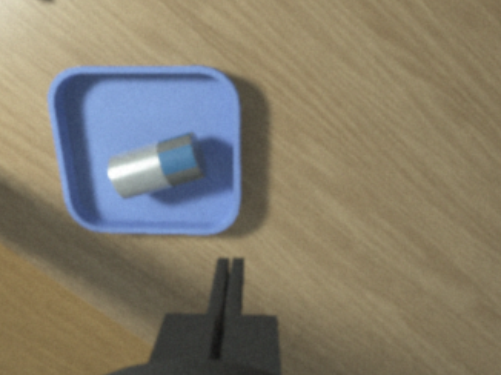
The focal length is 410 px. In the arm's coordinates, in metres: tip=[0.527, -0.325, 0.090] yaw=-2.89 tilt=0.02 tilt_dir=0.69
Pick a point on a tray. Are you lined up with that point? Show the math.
Tray: pixel (137, 120)
Going straight down, the gripper lands at: (247, 167)
Offset right in the picture ≈ -0.080 m
Offset up in the picture ≈ 0.035 m
Picture right, in the arm's axes = (cos(yaw), sin(yaw)) = (cos(-2.89), sin(-2.89)) = (-0.969, -0.249)
Picture up, in the arm's axes = (-sin(yaw), cos(yaw)) = (0.249, -0.969)
Move = offset right · picture right + offset up · picture up = -0.080 · (-0.969, -0.249) + 0.035 · (0.249, -0.969) = (0.086, -0.014) m
New position = tip + move = (0.527, -0.325) + (0.086, -0.014) = (0.613, -0.339) m
Distance to move = √(0.086² + (-0.014)²) = 0.087 m
Lined up (within 0.02 m)? 0.087 ≥ 0.02, so no
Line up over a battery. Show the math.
Battery: pixel (157, 166)
Going straight down, the gripper lands at: (247, 167)
Offset right in the picture ≈ -0.058 m
Offset up in the picture ≈ 0.010 m
Picture right, in the arm's axes = (cos(yaw), sin(yaw)) = (cos(-2.89), sin(-2.89)) = (-0.969, -0.249)
Picture up, in the arm's axes = (-sin(yaw), cos(yaw)) = (0.249, -0.969)
Move = offset right · picture right + offset up · picture up = -0.058 · (-0.969, -0.249) + 0.010 · (0.249, -0.969) = (0.059, 0.005) m
New position = tip + move = (0.527, -0.325) + (0.059, 0.005) = (0.586, -0.320) m
Distance to move = √(0.059² + 0.005²) = 0.059 m
Already lined up (within 0.02 m)? 0.059 ≥ 0.02, so no
